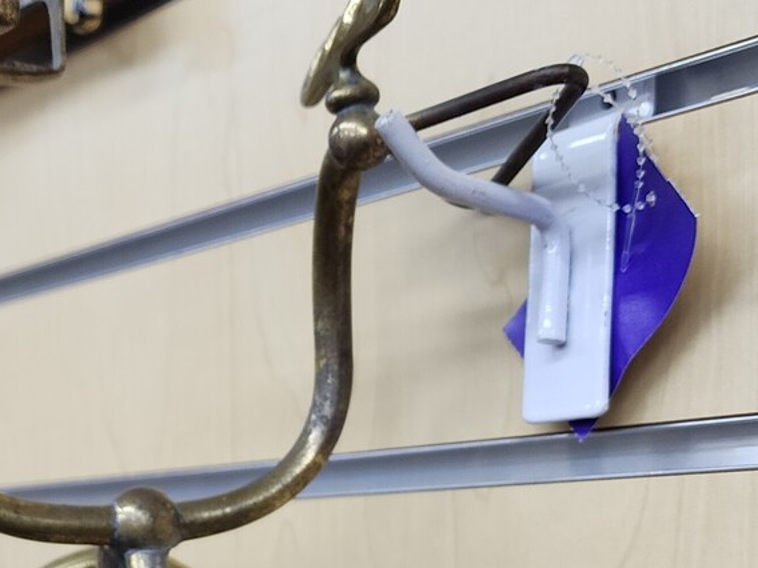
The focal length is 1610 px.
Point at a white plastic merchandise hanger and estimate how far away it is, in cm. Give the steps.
Location: (551, 256)
Edges: (402, 115), (599, 414)
Apparent span = sqrt((599 - 402)^2 + (414 - 115)^2) = 358 px
Actual span ≈ 6.8 cm
Distance = focal length * actual span / apparent span = 1610 * 6.8 / 358 = 30.6 cm
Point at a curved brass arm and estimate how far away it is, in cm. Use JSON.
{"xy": [59, 520], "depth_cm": 29.0}
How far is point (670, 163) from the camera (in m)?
0.306
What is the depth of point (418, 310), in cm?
34.6
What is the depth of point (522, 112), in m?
0.326
